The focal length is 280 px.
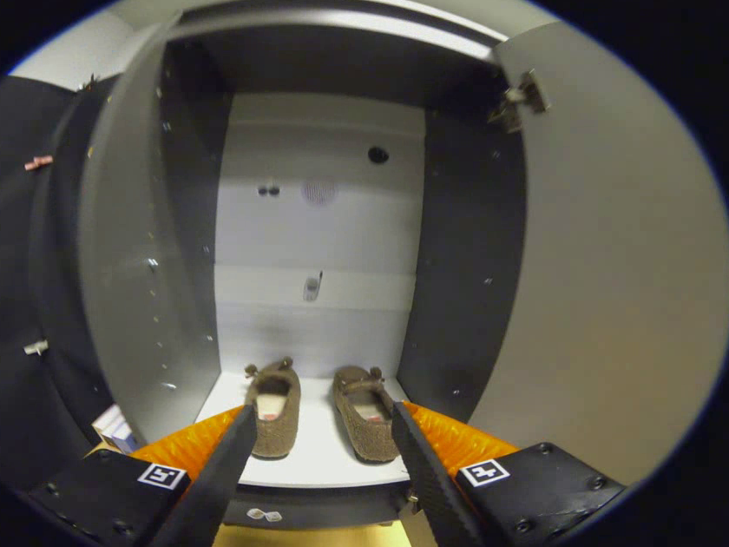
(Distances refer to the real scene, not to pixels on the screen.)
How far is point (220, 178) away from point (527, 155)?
43.8 cm

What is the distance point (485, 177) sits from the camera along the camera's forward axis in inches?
11.61

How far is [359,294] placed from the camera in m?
0.490

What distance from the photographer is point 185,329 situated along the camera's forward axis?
0.993 feet

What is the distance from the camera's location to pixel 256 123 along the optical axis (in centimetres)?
40.1

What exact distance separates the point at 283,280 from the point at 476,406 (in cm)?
36.3

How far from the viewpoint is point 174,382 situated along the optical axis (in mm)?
253

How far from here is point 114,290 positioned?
0.504ft

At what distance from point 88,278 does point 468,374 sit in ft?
1.241

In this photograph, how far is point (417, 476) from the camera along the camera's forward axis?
0.088 metres

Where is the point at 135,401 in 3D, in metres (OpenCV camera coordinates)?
(-0.196, 0.127, 0.163)

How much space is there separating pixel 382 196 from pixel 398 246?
101mm

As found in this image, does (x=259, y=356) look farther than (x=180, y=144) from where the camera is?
Yes

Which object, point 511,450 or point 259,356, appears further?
point 259,356

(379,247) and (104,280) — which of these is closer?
(104,280)

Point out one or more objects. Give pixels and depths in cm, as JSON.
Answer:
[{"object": "grey shoe cabinet", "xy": [459, 253], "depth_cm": 35.9}, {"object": "white shelf floor", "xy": [320, 457], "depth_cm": 28.6}]

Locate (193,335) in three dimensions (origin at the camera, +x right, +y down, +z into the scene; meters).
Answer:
(-0.234, 0.097, 0.333)

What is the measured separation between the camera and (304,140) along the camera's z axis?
425 mm
